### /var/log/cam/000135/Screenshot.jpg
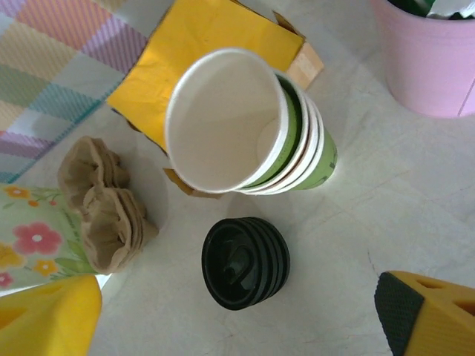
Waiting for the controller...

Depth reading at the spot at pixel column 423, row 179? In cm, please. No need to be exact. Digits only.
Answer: 26
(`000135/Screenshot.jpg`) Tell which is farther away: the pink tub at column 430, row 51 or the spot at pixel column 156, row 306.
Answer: spot at pixel column 156, row 306
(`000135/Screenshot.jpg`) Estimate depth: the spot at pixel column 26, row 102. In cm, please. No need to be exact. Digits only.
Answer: 52
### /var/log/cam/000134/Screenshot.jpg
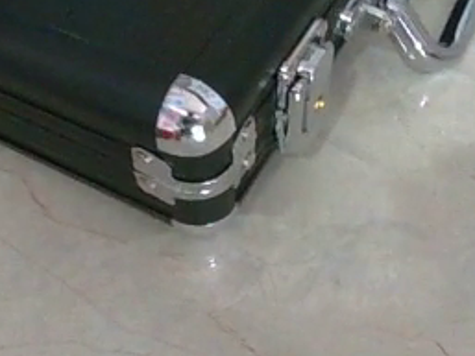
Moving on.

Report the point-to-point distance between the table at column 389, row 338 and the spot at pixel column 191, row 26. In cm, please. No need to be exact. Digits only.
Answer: 11
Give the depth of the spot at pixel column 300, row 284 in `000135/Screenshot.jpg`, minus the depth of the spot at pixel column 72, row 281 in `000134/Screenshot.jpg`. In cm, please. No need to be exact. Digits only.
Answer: 8
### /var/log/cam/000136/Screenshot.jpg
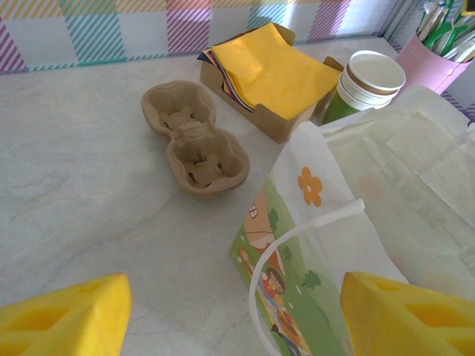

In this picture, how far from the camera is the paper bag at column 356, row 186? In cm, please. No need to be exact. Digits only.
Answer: 30
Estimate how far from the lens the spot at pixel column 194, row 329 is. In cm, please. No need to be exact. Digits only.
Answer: 34
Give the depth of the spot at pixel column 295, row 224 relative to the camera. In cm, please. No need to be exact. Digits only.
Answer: 21
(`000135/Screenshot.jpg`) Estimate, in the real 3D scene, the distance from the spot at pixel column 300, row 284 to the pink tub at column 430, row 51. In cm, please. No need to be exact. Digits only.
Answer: 24
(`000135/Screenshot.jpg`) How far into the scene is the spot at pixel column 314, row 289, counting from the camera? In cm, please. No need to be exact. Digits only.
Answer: 31
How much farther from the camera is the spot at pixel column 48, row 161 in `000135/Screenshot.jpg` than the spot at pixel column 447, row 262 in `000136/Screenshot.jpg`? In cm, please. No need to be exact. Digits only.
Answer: 39
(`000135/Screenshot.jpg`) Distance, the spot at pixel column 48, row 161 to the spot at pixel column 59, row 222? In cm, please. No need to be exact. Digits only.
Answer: 23
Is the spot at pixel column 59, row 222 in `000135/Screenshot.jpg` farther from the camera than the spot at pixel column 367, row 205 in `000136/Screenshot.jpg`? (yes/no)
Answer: yes
